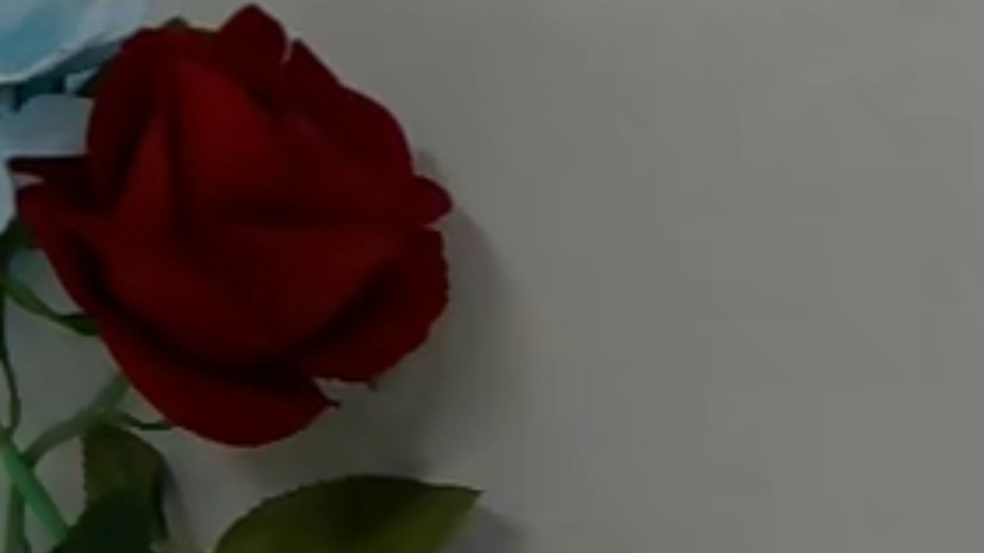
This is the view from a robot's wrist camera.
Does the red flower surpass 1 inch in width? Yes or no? yes
